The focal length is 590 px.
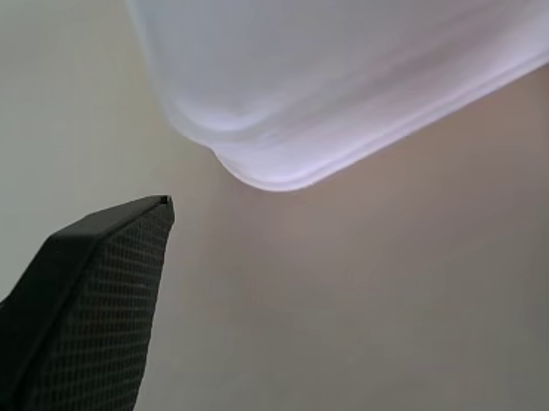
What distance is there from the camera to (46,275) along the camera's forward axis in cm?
6.9

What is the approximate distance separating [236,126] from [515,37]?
5.0cm

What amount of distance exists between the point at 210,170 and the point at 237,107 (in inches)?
1.29

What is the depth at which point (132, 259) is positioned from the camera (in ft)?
0.276

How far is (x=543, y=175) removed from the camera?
0.102 meters

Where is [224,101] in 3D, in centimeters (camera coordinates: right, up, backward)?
(-0.8, 1.6, -9.2)

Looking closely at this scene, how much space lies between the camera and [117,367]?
78mm

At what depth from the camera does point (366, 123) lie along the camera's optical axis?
0.101 metres

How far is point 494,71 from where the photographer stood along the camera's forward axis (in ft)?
0.337

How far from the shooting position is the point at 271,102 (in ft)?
0.296

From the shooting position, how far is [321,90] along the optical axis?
3.50 inches

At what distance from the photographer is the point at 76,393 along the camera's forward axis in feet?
0.223

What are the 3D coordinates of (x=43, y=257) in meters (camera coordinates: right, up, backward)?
(-0.028, -0.006, -0.073)

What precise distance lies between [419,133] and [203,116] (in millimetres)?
44

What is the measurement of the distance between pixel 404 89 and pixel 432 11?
0.046ft

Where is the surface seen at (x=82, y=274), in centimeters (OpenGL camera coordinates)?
(-2.1, -0.8, -6.8)

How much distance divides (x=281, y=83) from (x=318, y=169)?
0.026 metres
